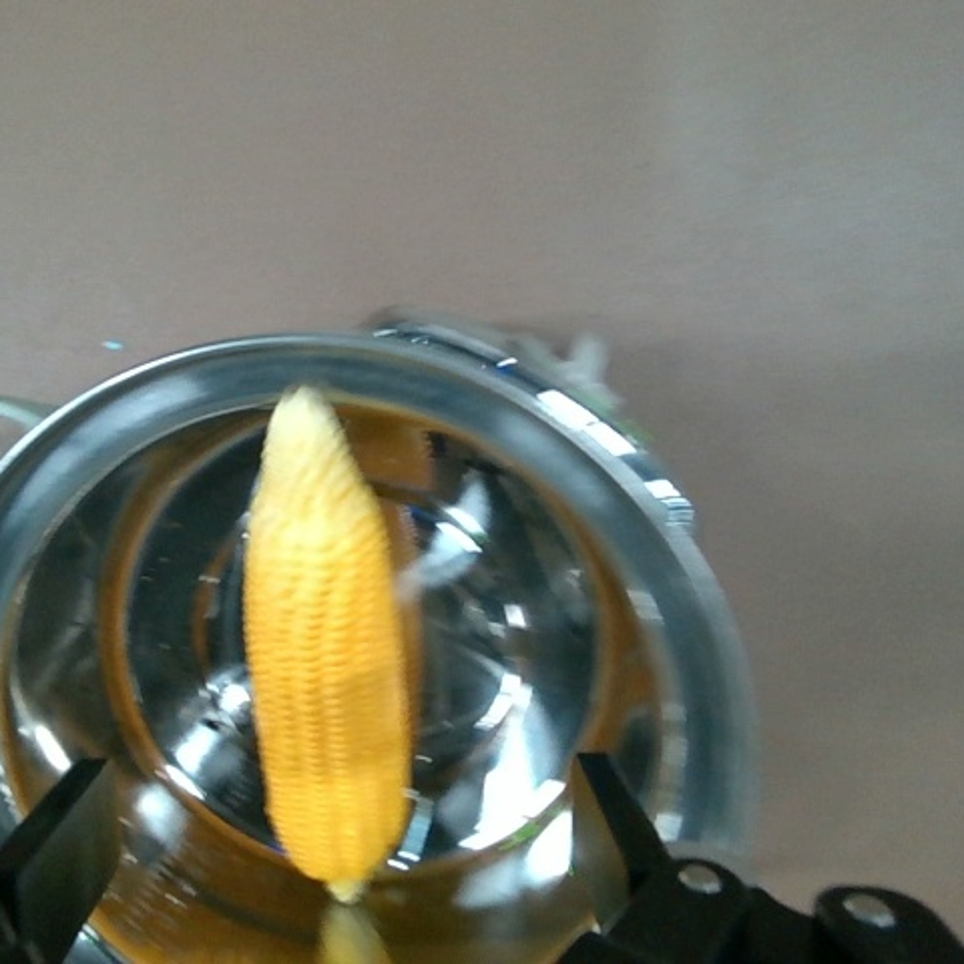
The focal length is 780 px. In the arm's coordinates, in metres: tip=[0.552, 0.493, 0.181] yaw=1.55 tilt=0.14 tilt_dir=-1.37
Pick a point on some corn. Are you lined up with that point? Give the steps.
Corn: at (322, 613)
Where the gripper would land: (400, 634)
Offset right in the picture ≈ -0.021 m
Offset up in the picture ≈ 0.012 m
Picture right, in the arm's axes = (cos(yaw), sin(yaw)) = (cos(1.55), sin(1.55)) = (0.021, 1.000)
Picture up, in the arm's axes = (-sin(yaw), cos(yaw)) = (-1.000, 0.021)
Move = offset right * picture right + offset up * picture up = -0.021 * (0.021, 1.000) + 0.012 * (-1.000, 0.021) = (-0.012, -0.021) m
Target = tip + move = (0.552, 0.493) + (-0.012, -0.021) = (0.540, 0.472) m
Length of the move = sqrt((-0.012)^2 + (-0.021)^2) = 0.024 m
Lined up (within 0.02 m)? 0.024 >= 0.02, so no
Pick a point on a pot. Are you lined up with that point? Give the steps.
Pot: at (81, 591)
Where the gripper would land: (400, 634)
Offset right in the picture ≈ -0.106 m
Offset up in the picture ≈ 0.013 m
Picture right, in the arm's axes = (cos(yaw), sin(yaw)) = (cos(1.55), sin(1.55)) = (0.021, 1.000)
Picture up, in the arm's axes = (-sin(yaw), cos(yaw)) = (-1.000, 0.021)
Move = offset right * picture right + offset up * picture up = -0.106 * (0.021, 1.000) + 0.013 * (-1.000, 0.021) = (-0.015, -0.106) m
Target = tip + move = (0.552, 0.493) + (-0.015, -0.106) = (0.537, 0.387) m
Length of the move = sqrt((-0.015)^2 + (-0.106)^2) = 0.107 m
Lined up (within 0.02 m)? 0.107 >= 0.02, so no
